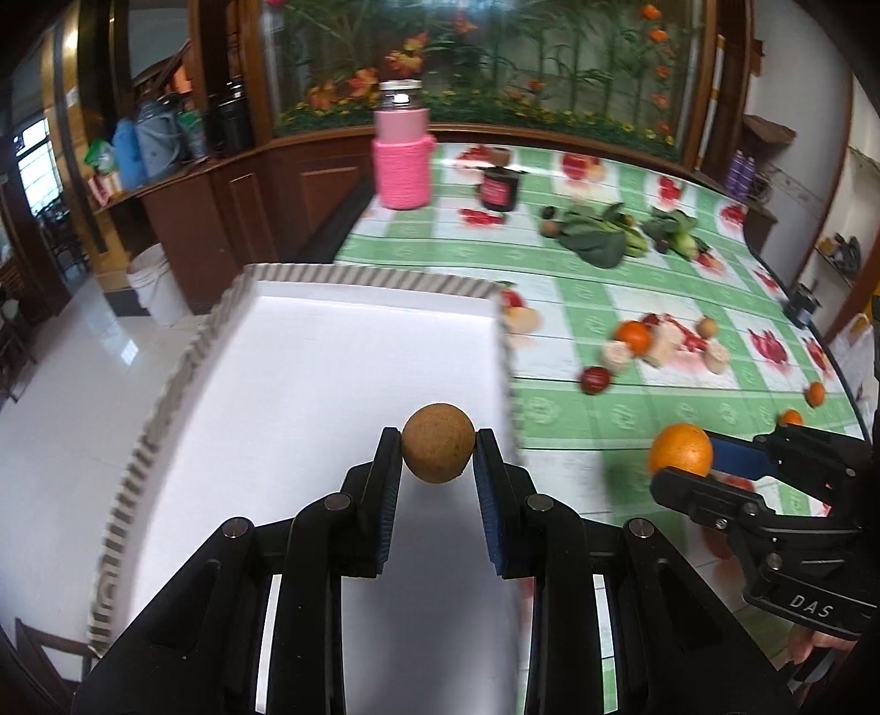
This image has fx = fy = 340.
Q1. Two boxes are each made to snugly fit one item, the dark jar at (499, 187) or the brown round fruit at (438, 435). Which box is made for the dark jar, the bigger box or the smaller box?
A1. The bigger box

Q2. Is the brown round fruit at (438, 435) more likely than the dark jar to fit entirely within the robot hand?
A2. Yes

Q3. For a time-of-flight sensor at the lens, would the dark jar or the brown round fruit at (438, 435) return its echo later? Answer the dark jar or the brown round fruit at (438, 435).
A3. The dark jar

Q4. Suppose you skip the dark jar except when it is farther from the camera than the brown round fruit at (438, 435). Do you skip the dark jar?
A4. No

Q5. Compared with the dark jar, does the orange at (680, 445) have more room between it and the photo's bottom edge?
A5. No

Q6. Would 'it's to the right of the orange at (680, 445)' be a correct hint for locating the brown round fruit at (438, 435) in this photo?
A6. No

